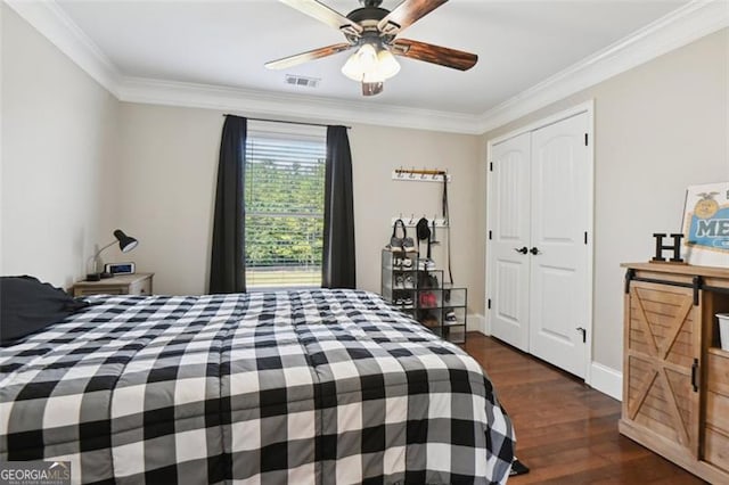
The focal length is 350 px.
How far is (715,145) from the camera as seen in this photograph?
2025 mm

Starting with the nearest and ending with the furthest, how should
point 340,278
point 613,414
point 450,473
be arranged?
point 450,473 → point 613,414 → point 340,278

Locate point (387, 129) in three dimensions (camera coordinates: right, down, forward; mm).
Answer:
(261, -1268, 3916)

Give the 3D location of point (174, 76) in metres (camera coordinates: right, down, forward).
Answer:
(-1.69, -1.48, 3.12)

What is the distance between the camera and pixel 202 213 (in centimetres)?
343

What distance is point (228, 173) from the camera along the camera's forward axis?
133 inches

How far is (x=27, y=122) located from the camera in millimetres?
2059

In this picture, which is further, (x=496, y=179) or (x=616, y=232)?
(x=496, y=179)

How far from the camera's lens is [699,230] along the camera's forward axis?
6.53 ft

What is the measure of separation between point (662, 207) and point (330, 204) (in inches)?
106

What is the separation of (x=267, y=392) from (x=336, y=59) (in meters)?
2.55

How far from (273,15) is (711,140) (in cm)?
274

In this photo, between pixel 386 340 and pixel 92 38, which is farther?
pixel 92 38

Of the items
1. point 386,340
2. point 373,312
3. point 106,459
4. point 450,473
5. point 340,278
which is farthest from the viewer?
point 340,278

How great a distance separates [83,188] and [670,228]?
4.16 meters

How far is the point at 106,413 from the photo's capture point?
980 millimetres

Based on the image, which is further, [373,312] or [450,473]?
[373,312]

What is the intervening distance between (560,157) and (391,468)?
290 centimetres

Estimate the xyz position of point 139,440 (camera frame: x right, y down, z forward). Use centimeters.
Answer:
(-64, 56, 99)

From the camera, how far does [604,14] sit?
216cm

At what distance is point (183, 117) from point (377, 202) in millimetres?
2094

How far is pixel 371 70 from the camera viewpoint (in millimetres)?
1984

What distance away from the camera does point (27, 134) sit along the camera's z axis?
2062 mm
